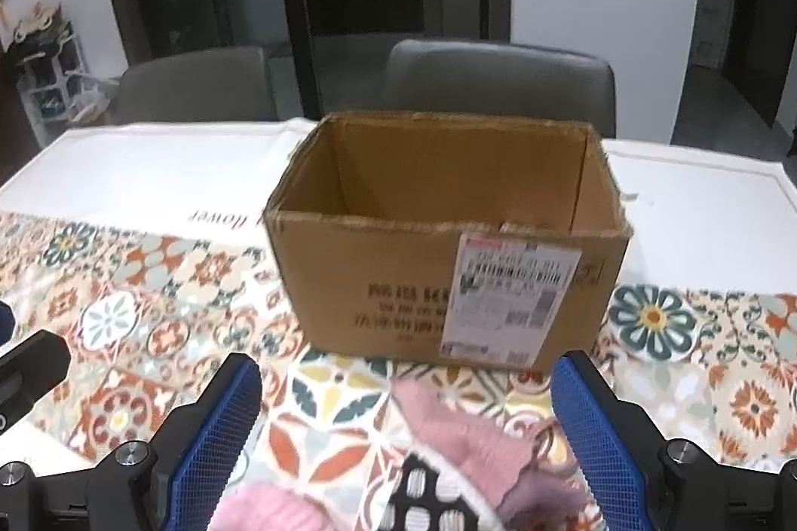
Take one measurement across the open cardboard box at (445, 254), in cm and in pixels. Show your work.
Actual size ≈ 20.3 cm
Edge pixels: (438, 363), (456, 114)
Size in pixels = √((456 - 438)² + (363 - 114)²) = 250 px
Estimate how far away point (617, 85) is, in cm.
132.6
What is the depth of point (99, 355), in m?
0.383
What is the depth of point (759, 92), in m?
2.266
